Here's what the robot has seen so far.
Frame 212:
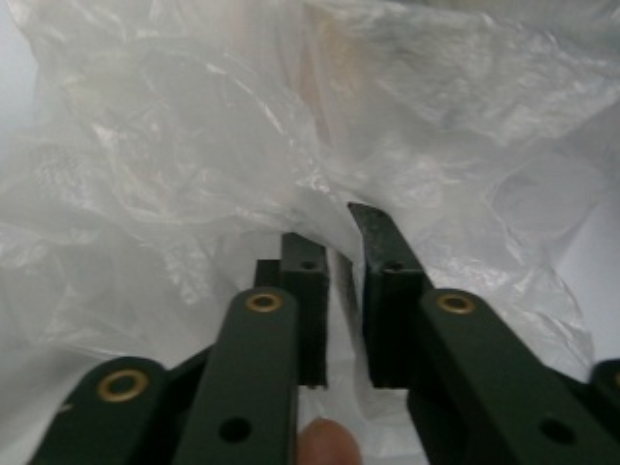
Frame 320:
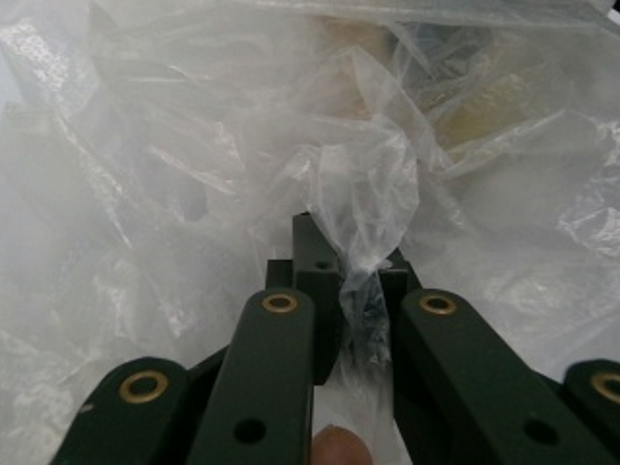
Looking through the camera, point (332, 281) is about 82 millimeters away.
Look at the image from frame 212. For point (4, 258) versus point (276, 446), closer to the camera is point (276, 446).
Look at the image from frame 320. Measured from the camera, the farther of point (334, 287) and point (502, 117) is point (502, 117).
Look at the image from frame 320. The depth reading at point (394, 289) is 83 millimeters.
